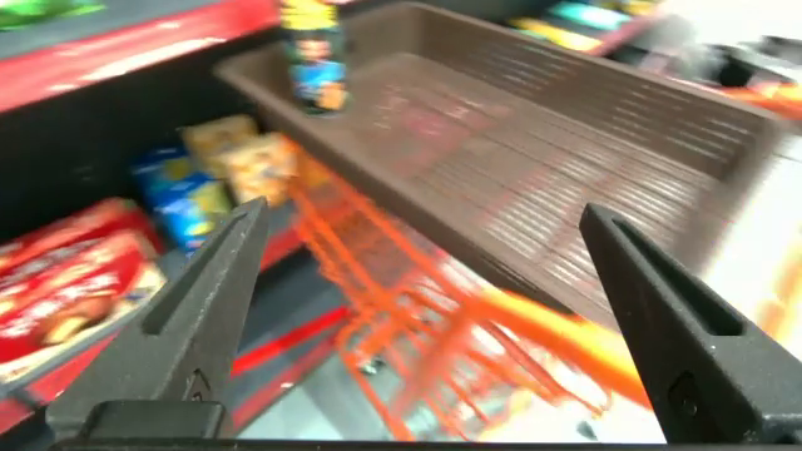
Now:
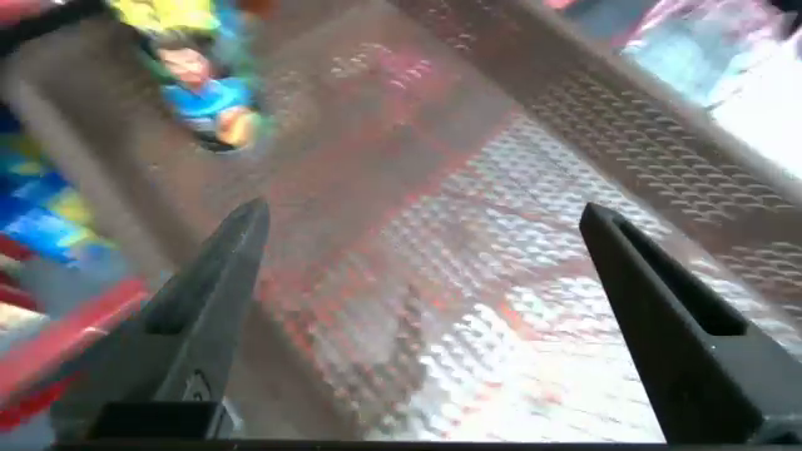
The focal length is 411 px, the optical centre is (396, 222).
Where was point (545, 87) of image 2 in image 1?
[517, 44]
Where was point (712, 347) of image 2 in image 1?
on the gripper
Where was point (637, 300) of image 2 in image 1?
on the gripper
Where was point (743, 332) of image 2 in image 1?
on the gripper
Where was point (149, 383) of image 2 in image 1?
on the gripper
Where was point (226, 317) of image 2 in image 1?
on the gripper
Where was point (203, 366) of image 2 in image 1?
on the gripper
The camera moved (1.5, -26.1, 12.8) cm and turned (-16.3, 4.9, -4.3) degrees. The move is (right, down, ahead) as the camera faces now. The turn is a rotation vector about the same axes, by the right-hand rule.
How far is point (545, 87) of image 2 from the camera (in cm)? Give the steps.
Match in image 1: (517, 44)
Lens distortion: small
Corrected for the turn = (517, 44) rotated by (16.3, -4.9, 4.3) degrees = (518, -101)
Parallax in y = -101 − 87 = -188 px
Pixels from centre = -101 − 222 = -323 px
Depth = (focal length × move down − pixels from centre × move ahead) ÷ parallax = (411 × (-26.1) − (-323) × 12.8) ÷ (-188) = (-10727.1 − (-4134.4)) ÷ (-188) = -6592.7 ÷ (-188) = 35.1 cm
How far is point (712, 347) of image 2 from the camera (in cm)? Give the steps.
Match in image 1: it moves with the camera, so can't triangulate
Estimated depth ≈ 6.9 cm
